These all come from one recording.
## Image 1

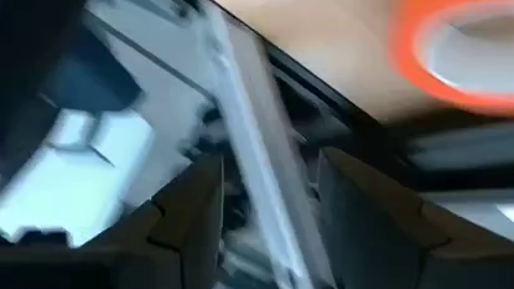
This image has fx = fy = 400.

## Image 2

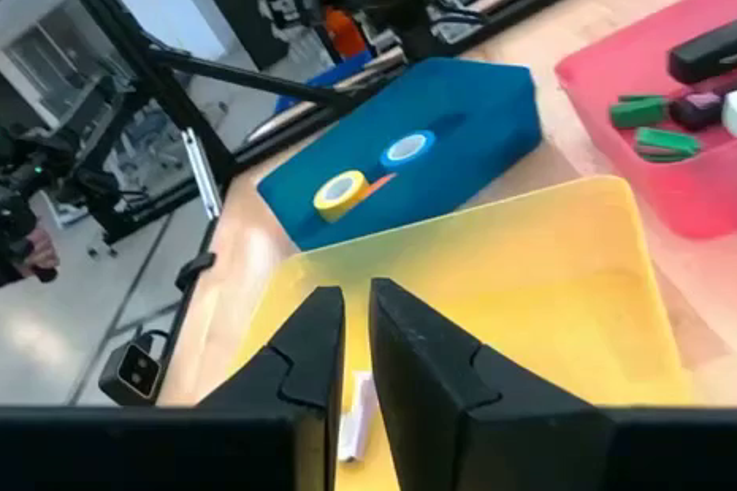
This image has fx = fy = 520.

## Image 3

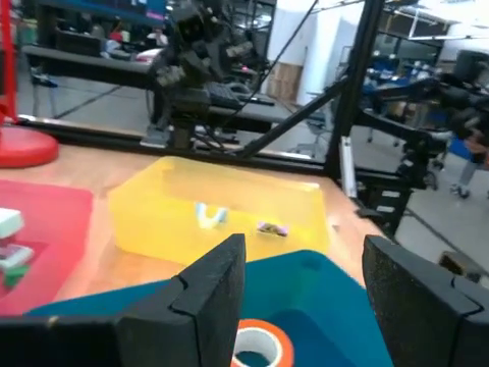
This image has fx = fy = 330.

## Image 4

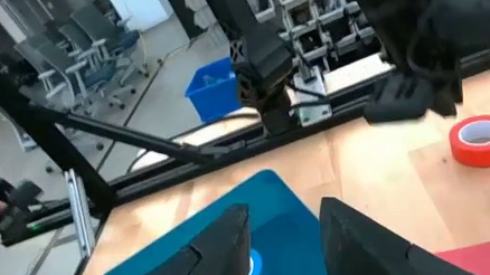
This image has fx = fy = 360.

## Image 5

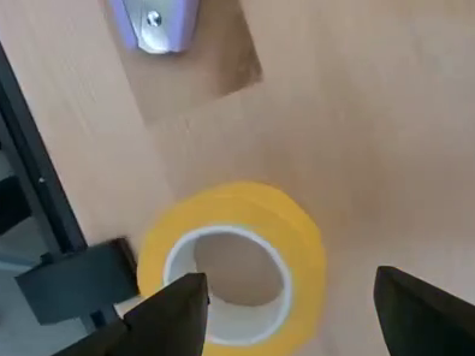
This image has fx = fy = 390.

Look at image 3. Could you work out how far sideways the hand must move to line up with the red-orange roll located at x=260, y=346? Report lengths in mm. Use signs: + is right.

-20

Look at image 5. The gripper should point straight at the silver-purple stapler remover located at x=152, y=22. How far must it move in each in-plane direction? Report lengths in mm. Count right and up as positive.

-43, +70

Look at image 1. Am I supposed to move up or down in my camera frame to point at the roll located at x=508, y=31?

up

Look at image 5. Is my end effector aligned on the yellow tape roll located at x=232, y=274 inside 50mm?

Yep

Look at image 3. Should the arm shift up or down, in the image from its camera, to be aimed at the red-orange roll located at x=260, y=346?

down

